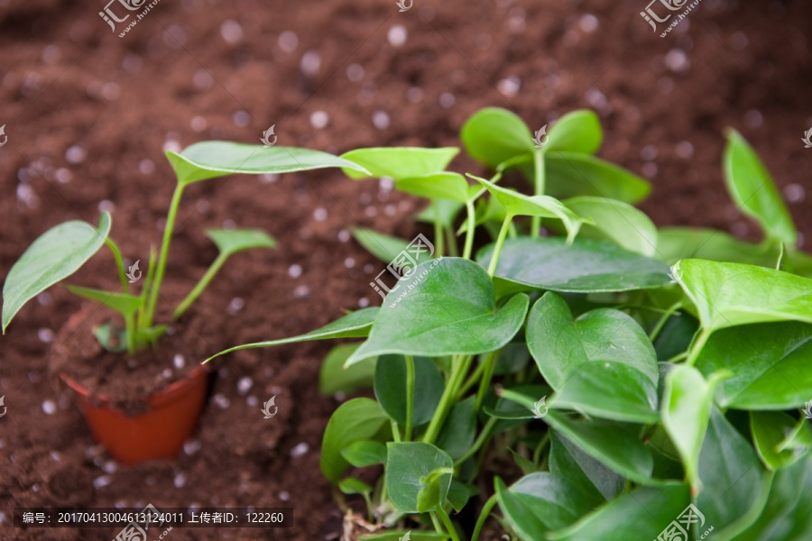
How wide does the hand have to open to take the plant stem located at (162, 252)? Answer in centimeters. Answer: I'd estimate 0.4 cm.
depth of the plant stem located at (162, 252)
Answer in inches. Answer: It's about 19.8 in away.
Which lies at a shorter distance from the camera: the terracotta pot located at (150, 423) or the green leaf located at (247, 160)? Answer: It looks like the green leaf is nearer.
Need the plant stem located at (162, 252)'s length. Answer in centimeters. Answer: 7.8 cm end to end.
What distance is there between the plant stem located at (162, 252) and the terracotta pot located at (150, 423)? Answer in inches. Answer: Roughly 4.2 in.
